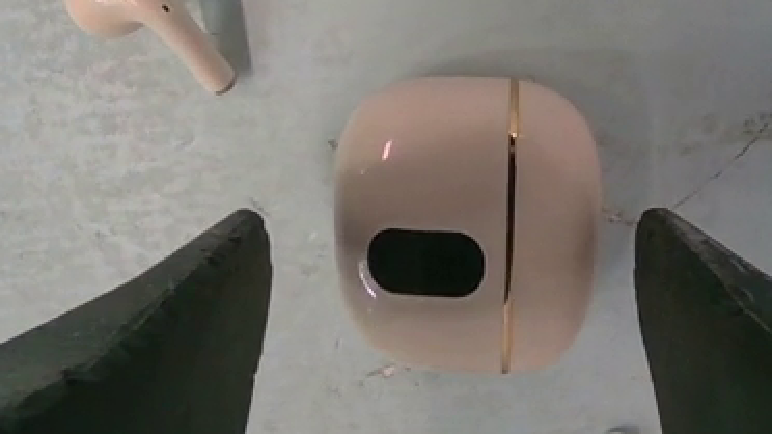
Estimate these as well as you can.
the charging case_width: 42 mm
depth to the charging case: 139 mm
